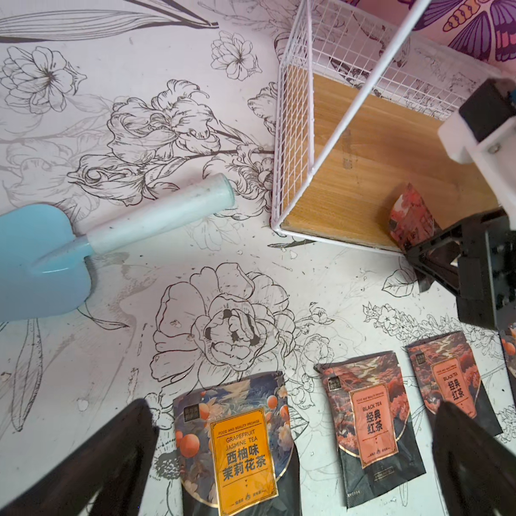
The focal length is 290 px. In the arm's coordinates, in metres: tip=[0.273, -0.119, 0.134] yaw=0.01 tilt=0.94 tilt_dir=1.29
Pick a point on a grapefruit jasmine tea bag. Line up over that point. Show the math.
Grapefruit jasmine tea bag: at (242, 451)
Going straight down, the gripper lands at: (232, 403)
Error right in the picture ≈ 0.008 m
Error up in the picture ≈ -0.027 m
Picture right, in the arm's axes = (cos(yaw), sin(yaw)) = (cos(0.01), sin(0.01)) = (1.000, 0.010)
Picture up, in the arm's axes = (-sin(yaw), cos(yaw)) = (-0.010, 1.000)
Move = error right × picture right + error up × picture up = 0.008 × (1.000, 0.010) + (-0.027) × (-0.010, 1.000) = (0.008, -0.027) m
Target = tip + move = (0.273, -0.119) + (0.008, -0.027) = (0.281, -0.146) m
Length of the move = √(0.008² + (-0.027)²) = 0.028 m
Lined up before the move (within 0.02 m)? 0.028 ≥ 0.02, so no
